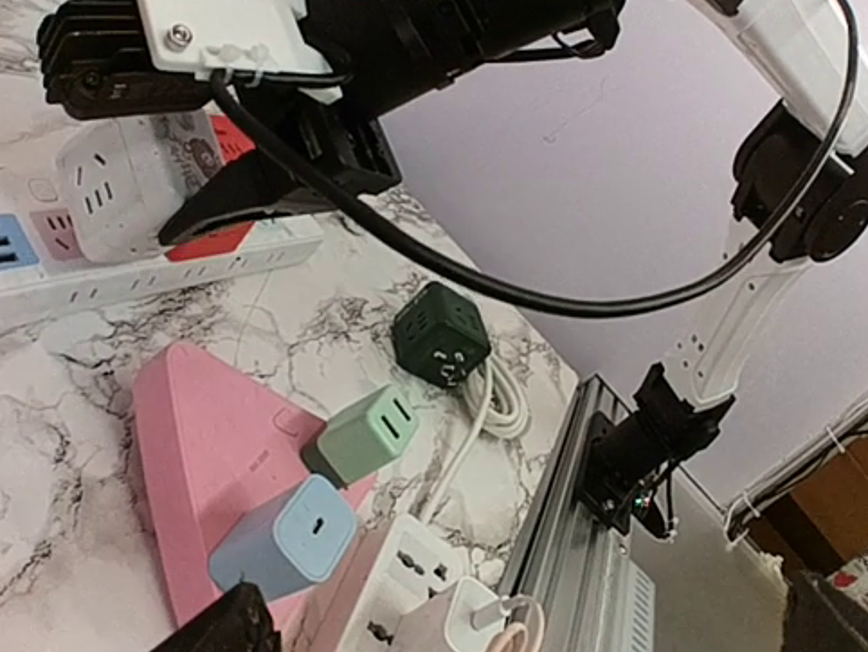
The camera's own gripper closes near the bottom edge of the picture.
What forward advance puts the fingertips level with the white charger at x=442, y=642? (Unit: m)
0.072 metres.

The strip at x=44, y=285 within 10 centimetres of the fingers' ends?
No.

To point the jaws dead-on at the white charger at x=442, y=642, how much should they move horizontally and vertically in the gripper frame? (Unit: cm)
Left by 3.2 centimetres; down by 11.6 centimetres.

